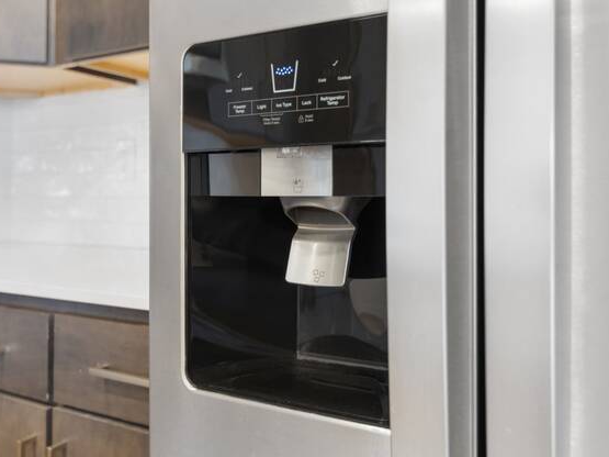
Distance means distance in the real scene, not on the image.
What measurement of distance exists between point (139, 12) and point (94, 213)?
739mm

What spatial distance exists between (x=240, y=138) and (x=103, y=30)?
31.8 inches

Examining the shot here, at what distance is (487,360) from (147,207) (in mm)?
1301

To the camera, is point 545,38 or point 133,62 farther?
point 133,62

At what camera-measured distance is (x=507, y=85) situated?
0.48 meters

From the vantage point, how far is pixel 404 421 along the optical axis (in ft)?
1.69

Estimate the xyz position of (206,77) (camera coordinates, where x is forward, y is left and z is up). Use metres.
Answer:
(0.63, 0.10, 0.16)

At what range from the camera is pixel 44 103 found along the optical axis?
187 cm

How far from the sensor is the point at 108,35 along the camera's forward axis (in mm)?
1254

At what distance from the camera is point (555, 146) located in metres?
0.46

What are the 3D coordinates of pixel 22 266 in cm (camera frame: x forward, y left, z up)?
(130, 62, -8)

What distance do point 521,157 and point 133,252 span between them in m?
1.30

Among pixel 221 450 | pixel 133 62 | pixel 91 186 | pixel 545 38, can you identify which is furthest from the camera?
pixel 91 186

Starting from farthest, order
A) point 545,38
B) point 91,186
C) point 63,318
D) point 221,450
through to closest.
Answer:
point 91,186 → point 63,318 → point 221,450 → point 545,38

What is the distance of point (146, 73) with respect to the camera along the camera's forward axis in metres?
1.53

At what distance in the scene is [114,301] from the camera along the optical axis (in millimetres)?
949

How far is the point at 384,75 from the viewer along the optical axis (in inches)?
21.0

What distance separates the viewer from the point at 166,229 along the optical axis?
656mm

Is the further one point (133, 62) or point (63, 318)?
point (133, 62)

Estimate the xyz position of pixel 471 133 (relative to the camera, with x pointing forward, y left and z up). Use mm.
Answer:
(494, -136, 77)

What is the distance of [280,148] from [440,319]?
23 centimetres

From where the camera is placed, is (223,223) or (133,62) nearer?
(223,223)

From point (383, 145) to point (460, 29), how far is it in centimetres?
11
